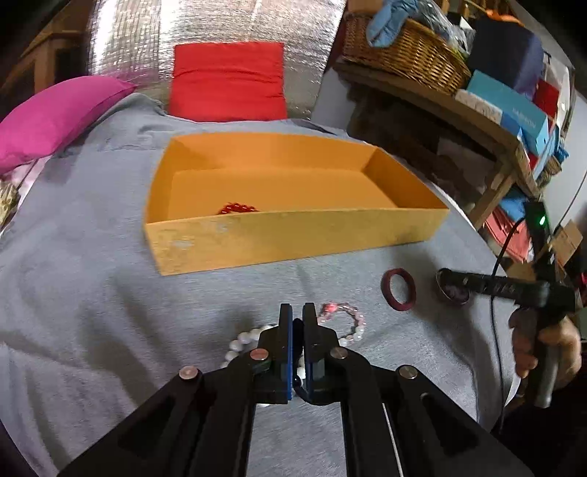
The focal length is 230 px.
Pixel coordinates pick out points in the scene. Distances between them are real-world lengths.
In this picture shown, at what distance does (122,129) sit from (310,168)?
413 millimetres

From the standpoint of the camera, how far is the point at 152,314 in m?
0.160

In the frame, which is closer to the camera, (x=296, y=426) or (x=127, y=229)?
(x=296, y=426)

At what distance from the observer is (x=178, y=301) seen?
17.4 centimetres

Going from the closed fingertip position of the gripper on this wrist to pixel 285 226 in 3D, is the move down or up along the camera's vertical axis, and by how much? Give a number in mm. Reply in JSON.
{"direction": "up", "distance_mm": 56}

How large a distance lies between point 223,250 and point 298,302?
0.261ft

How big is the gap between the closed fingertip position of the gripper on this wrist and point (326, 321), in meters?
0.069

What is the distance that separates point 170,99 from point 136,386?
2.491 feet

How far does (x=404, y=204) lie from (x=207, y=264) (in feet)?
1.050

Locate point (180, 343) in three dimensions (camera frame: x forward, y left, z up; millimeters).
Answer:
(151, 89, -73)

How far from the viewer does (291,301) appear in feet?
0.640

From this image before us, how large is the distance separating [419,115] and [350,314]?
0.980 m

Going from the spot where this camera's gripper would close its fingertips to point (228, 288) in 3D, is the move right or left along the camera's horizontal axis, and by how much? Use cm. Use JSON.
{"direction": "left", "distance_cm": 5.7}

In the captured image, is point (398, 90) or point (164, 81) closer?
point (398, 90)

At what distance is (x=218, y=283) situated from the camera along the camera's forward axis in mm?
194

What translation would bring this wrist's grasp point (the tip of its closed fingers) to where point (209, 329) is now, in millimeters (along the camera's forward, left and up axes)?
(34, 67, -28)

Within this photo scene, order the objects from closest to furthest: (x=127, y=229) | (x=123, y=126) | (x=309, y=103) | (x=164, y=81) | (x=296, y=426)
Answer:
(x=296, y=426), (x=127, y=229), (x=123, y=126), (x=164, y=81), (x=309, y=103)

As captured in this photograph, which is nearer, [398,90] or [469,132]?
[469,132]

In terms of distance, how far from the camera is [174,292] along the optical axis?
0.178 meters

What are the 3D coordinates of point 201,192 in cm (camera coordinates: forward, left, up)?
(27.6, 12.2, 7.8)

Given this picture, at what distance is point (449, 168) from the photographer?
0.660 m

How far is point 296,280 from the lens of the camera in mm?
211

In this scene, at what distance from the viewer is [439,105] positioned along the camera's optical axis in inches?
16.02

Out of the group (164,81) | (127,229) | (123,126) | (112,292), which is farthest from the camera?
(164,81)

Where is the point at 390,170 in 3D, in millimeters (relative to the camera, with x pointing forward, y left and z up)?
(363, -177, 147)

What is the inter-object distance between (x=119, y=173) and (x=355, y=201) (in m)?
0.393

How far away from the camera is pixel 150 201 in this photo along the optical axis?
0.162 m
